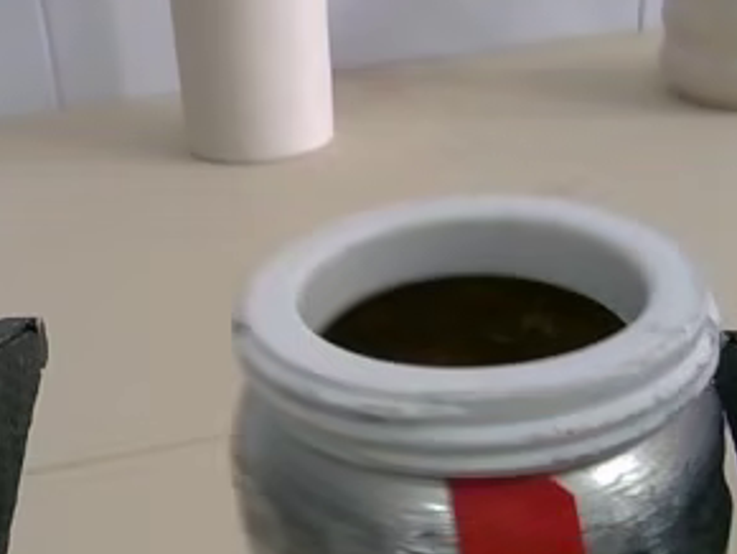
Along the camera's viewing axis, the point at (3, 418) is nine centimetres out.
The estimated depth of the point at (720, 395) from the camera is nine centimetres.
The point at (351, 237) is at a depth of ten centimetres.
